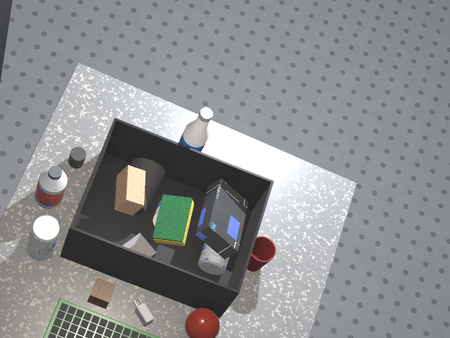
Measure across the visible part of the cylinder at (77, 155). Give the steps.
Actual span ~ 5.3 cm
Endpoints: (74, 168), (80, 147)
Apparent span = sqrt((80 - 74)**2 + (168 - 147)**2) = 22 px
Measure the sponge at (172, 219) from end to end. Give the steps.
Actual span ~ 11.2 cm
Endpoints: (167, 243), (178, 197)
Apparent span = sqrt((178 - 167)**2 + (243 - 197)**2) = 47 px
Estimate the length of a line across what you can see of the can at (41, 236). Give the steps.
Actual span ~ 6.3 cm
Endpoints: (29, 233), (57, 242)
Apparent span = sqrt((57 - 29)**2 + (242 - 233)**2) = 29 px
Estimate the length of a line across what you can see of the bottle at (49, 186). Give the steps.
Actual span ~ 6.4 cm
Endpoints: (37, 183), (64, 191)
Apparent span = sqrt((64 - 37)**2 + (191 - 183)**2) = 28 px
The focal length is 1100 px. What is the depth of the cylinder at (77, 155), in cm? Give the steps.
Depth = focal length * actual span / apparent span = 1100 * 5.3 / 22 = 265.0 cm
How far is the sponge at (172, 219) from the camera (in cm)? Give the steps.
Depth = focal length * actual span / apparent span = 1100 * 11.2 / 47 = 262.1 cm
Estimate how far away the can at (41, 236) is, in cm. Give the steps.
Depth = focal length * actual span / apparent span = 1100 * 6.3 / 29 = 239.0 cm
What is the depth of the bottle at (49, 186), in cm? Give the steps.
Depth = focal length * actual span / apparent span = 1100 * 6.4 / 28 = 251.4 cm
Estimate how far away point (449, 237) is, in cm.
371.1
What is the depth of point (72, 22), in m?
3.71
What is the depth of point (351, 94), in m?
3.87
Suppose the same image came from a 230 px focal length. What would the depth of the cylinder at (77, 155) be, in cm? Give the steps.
Depth = focal length * actual span / apparent span = 230 * 5.3 / 22 = 55.4 cm
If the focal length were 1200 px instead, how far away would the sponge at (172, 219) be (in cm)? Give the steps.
Depth = focal length * actual span / apparent span = 1200 * 11.2 / 47 = 286.0 cm
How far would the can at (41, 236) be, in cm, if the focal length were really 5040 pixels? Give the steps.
Depth = focal length * actual span / apparent span = 5040 * 6.3 / 29 = 1094.9 cm
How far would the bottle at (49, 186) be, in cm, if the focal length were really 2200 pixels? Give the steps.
Depth = focal length * actual span / apparent span = 2200 * 6.4 / 28 = 502.9 cm
